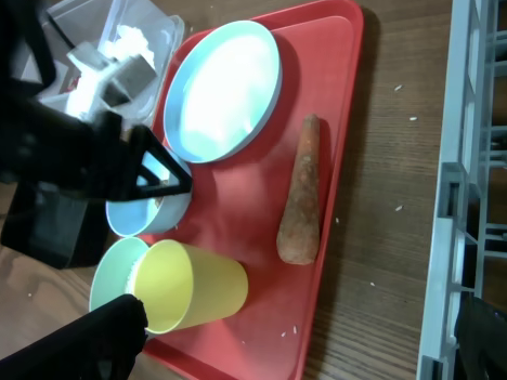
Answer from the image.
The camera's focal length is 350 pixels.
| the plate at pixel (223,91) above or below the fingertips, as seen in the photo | above |
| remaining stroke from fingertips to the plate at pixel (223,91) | 0.378 meters |
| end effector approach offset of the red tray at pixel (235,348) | 0.167 meters |
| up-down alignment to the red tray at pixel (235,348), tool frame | 0.210 meters down |
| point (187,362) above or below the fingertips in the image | below |
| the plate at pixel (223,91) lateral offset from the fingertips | 0.097 meters to the left |
